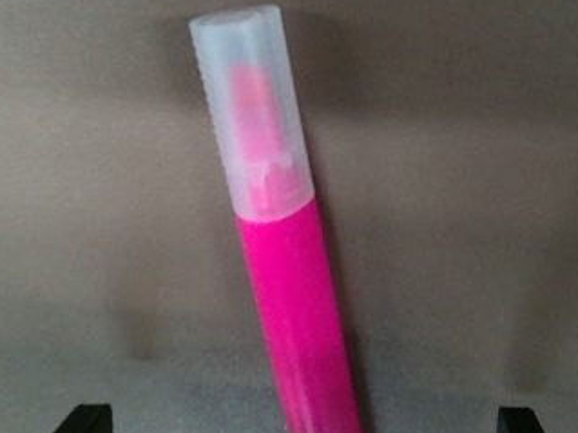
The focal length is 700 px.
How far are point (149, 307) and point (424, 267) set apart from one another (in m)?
0.058

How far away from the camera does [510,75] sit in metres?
0.117

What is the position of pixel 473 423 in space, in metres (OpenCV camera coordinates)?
(0.041, 0.045, 0.154)

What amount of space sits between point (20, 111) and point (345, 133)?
6.0 cm

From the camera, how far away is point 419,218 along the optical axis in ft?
0.434

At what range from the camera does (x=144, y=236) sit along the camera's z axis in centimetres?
14.3

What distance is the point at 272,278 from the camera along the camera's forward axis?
13.4cm

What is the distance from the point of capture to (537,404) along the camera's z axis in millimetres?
149

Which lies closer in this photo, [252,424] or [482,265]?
[482,265]

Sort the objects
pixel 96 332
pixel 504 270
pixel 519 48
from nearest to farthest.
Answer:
pixel 519 48
pixel 504 270
pixel 96 332

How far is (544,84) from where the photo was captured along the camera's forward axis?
0.117 meters

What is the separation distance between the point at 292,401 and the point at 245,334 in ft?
0.055

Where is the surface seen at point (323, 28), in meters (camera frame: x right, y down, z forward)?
(0.006, -0.032, 0.118)

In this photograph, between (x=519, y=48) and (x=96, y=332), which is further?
(x=96, y=332)

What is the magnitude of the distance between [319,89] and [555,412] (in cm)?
8.7

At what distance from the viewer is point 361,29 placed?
0.384 feet

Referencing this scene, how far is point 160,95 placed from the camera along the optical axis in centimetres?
12.8

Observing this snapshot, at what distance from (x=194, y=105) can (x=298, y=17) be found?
0.083ft

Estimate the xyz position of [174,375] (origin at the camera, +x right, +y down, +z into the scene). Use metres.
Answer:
(-0.024, 0.034, 0.159)

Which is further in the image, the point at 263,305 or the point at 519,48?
the point at 263,305

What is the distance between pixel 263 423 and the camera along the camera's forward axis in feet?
0.532

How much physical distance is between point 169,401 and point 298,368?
0.036m

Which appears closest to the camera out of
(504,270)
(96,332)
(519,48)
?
(519,48)
